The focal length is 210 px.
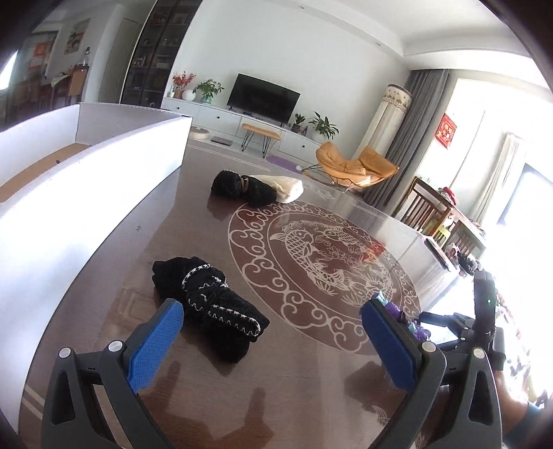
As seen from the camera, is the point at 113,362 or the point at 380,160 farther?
the point at 380,160

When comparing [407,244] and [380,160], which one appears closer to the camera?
[407,244]

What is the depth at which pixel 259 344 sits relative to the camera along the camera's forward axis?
16.7cm

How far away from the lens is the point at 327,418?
12.6 cm

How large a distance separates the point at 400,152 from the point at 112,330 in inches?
120.07

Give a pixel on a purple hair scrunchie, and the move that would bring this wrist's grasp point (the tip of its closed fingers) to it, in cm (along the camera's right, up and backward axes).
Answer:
(397,313), offset (16.8, -6.2, -10.4)

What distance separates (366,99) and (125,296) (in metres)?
3.337

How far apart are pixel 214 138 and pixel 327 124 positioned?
1.524 metres

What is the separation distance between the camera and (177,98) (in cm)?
225.0

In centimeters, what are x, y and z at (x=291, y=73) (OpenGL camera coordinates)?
(26.8, 221.6, -218.9)

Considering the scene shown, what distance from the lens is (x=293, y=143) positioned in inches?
102.87

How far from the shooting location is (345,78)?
2.173m

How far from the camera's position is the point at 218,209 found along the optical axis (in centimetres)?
30.4

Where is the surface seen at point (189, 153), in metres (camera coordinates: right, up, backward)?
(-0.189, 0.200, -0.439)

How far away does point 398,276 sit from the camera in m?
0.358

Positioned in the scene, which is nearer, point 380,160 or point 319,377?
point 319,377

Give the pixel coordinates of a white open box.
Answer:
(86, 180)

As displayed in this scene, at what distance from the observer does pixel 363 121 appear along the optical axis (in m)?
2.511

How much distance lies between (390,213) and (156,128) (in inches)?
111.30
